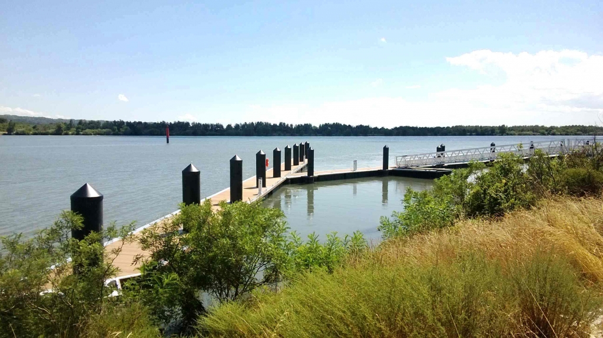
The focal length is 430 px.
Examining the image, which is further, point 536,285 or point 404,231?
point 404,231

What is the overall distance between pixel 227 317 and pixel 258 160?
50.6 feet

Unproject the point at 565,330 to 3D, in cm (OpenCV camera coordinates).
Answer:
(189, 115, 311)

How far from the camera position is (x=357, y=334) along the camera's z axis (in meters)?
2.98

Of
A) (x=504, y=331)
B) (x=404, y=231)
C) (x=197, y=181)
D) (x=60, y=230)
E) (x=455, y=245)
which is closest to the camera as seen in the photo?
(x=504, y=331)

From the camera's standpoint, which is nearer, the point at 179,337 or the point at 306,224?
the point at 179,337

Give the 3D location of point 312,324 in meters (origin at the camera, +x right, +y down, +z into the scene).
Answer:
(0.08, 1.15, 3.22)

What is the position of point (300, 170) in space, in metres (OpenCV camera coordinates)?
(-0.06, 0.12, 30.48)

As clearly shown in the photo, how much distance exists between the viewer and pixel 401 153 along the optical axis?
6175 cm

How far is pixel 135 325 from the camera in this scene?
3.92 meters

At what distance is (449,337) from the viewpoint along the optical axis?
2.85m

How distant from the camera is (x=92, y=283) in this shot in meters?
3.90

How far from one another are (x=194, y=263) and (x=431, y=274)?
10.4 feet

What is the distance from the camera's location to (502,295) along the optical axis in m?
3.19

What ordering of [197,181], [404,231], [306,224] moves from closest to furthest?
1. [404,231]
2. [197,181]
3. [306,224]

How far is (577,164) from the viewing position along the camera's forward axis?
10555 mm

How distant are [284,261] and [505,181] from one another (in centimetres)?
572

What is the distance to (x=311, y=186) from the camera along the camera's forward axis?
22312 millimetres

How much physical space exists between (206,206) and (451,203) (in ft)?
20.0

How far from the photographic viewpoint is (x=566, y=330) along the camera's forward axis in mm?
3111

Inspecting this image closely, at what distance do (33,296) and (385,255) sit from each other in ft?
12.6

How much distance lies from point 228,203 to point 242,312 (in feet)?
32.9

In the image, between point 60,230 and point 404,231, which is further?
point 404,231
